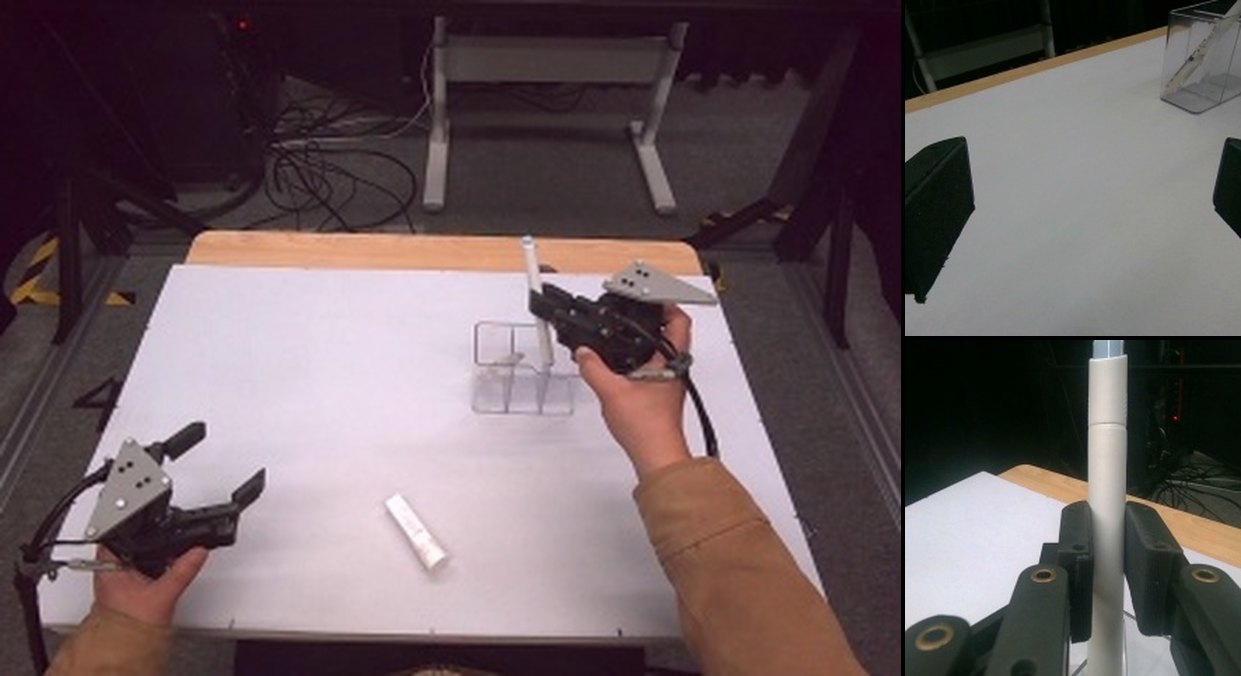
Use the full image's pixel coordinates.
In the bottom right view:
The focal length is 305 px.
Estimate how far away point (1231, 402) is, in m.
1.654
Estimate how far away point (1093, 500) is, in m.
0.100
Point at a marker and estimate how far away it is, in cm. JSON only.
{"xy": [1108, 445], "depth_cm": 9.5}
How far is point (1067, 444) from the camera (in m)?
1.550
